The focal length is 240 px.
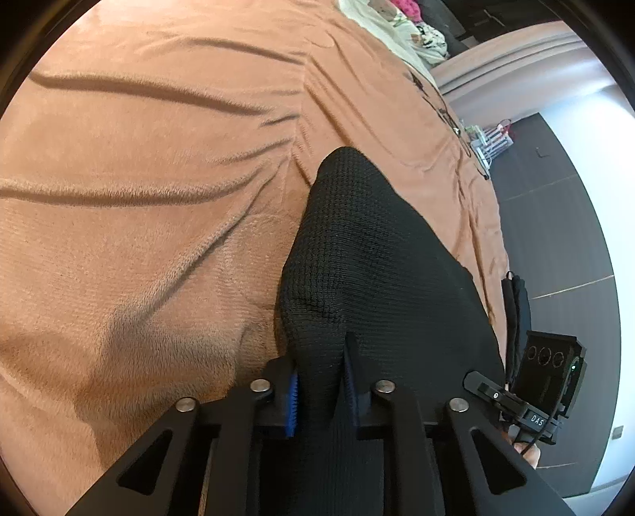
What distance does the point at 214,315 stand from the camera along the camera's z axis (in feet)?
0.323

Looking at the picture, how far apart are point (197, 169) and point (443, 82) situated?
1.632m

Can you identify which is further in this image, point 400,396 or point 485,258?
point 485,258

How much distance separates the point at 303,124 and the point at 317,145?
0.022m

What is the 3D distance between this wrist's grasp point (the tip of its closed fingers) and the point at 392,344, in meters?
0.046

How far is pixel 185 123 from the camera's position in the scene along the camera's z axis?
0.106 metres

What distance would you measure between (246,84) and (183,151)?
0.297 ft

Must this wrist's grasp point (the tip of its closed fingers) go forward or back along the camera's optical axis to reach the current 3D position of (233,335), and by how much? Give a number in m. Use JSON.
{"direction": "back", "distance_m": 0.029}

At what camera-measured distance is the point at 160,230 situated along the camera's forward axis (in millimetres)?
91

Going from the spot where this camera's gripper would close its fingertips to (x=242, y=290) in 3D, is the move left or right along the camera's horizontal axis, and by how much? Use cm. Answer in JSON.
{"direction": "left", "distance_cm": 3.5}

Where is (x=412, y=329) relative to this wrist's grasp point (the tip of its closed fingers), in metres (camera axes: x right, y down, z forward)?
(0.062, 0.000, 0.021)

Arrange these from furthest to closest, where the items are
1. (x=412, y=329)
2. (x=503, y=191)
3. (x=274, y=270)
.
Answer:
(x=503, y=191) > (x=412, y=329) > (x=274, y=270)

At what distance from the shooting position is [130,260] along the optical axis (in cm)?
7.9

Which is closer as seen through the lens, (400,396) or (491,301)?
(400,396)

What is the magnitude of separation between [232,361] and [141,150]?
113 mm

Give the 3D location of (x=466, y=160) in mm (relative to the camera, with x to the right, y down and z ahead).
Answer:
(381, -296, 499)

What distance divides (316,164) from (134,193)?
0.122 m

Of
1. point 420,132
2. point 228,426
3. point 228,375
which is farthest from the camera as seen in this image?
point 420,132

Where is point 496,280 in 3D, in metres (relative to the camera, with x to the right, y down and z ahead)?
(0.427, 0.011, 0.477)

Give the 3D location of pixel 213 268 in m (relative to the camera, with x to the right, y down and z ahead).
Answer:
(-0.047, -0.003, 0.103)

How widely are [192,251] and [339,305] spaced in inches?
2.83

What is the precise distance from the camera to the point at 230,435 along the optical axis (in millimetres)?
51

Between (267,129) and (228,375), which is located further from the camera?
(267,129)

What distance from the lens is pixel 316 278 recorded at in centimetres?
11.4

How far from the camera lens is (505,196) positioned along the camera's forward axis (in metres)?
1.243

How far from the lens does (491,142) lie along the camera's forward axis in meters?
1.181

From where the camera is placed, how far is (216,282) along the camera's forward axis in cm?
10.3
